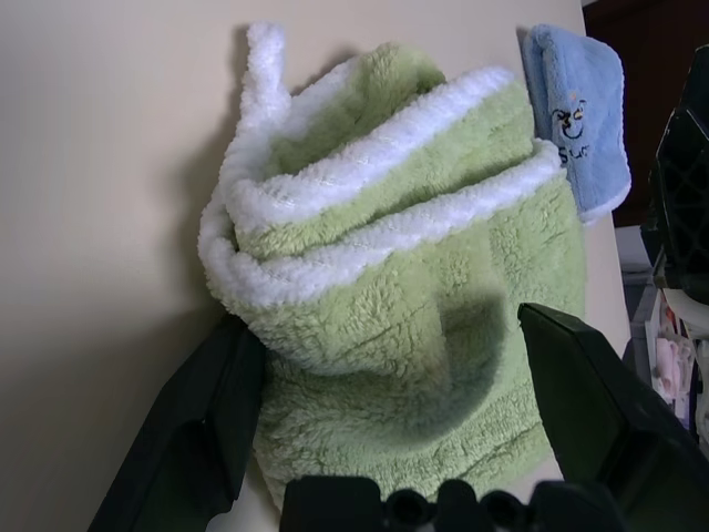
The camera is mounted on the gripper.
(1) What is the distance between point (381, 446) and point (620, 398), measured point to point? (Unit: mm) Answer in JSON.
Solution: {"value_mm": 58}
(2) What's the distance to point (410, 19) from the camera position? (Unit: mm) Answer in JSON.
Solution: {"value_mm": 229}
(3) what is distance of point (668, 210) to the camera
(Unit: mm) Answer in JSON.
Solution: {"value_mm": 244}
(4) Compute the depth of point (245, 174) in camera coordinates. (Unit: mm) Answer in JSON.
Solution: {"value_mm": 114}
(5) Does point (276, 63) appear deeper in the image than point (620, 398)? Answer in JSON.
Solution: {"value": true}
